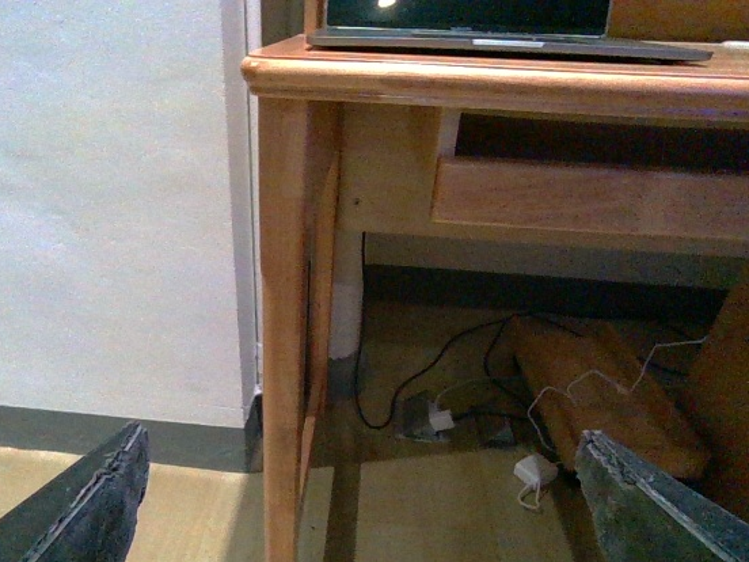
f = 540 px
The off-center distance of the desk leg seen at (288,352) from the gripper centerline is 32 mm left.
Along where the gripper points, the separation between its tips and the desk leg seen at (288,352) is 360 mm.
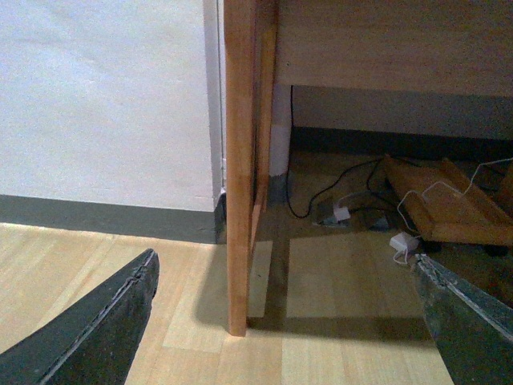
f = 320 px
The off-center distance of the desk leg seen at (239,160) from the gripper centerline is 33 mm left.
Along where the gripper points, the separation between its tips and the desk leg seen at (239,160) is 355 mm.
